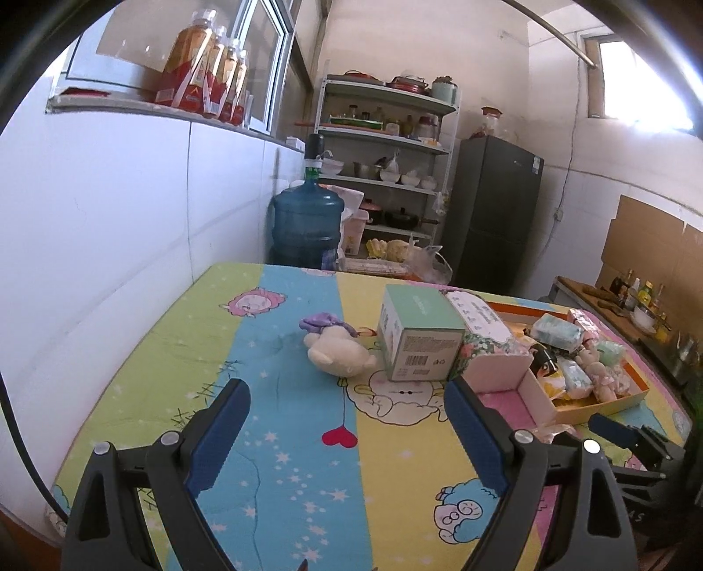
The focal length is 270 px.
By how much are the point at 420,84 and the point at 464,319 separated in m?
2.065

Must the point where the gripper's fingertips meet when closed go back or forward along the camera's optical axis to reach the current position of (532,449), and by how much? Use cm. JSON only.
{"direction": "back", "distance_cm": 7.1}

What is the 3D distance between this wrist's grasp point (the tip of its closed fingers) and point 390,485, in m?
0.104

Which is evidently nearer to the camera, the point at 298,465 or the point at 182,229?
the point at 298,465

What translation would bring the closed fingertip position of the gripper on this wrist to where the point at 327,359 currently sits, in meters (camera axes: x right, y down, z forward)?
(-0.018, 0.009, 0.092)

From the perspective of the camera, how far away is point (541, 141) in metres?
1.596

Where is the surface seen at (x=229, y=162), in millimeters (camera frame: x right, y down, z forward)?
(-249, -302, 464)

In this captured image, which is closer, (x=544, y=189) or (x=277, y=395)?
(x=277, y=395)

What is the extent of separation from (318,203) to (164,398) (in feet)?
2.733

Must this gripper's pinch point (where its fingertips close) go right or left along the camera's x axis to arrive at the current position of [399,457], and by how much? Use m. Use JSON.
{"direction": "right", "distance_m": 0.039}

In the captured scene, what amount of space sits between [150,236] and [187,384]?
190mm

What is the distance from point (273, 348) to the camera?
282mm

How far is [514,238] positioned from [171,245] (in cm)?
217.3

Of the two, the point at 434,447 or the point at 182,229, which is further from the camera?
the point at 182,229

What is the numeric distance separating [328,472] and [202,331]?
21.7 cm

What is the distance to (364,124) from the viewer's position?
158.0 cm

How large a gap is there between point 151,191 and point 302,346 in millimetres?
267

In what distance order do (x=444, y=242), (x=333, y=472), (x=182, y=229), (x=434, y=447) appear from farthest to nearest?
(x=444, y=242) → (x=182, y=229) → (x=434, y=447) → (x=333, y=472)

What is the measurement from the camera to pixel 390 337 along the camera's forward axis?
26.5 cm

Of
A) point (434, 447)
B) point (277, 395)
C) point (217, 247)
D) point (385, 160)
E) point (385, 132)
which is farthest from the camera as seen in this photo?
point (385, 160)

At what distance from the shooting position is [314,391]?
0.777ft

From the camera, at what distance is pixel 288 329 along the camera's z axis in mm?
315

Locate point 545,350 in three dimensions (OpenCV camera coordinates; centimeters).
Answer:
(24.2, 5.4, 26.6)

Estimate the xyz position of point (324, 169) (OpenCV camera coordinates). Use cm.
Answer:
(-17.8, -97.8, 174.3)

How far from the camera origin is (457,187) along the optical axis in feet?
6.390

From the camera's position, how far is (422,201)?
209.1cm

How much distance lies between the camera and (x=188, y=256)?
37.1cm
